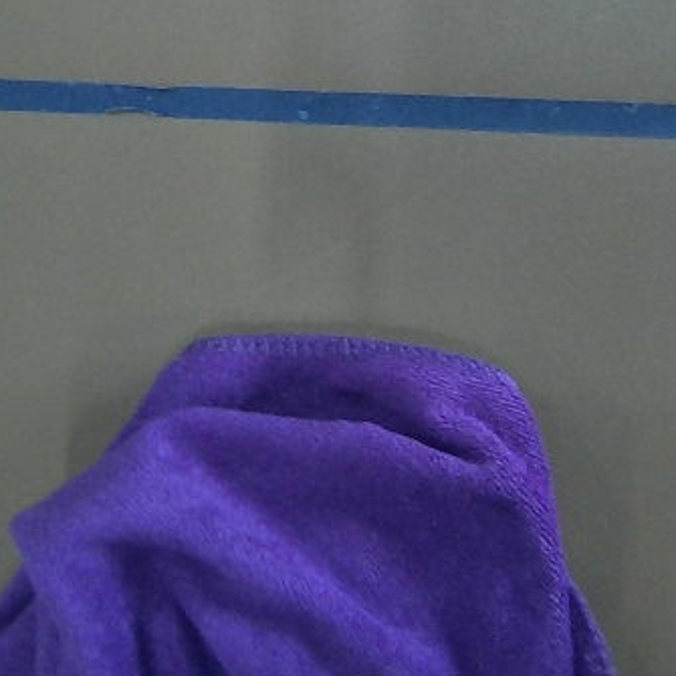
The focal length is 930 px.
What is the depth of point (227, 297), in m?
0.281
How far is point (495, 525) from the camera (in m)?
0.248
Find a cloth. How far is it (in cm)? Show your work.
Position in the image: (313, 523)
Opposite edges: (13, 521), (555, 521)
Span in the image = 555 - 13 = 542 px
Actual span ~ 13.9 cm
Depth = focal length * actual span / span in the image = 930 * 13.9 / 542 = 23.9 cm
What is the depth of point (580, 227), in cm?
26.7
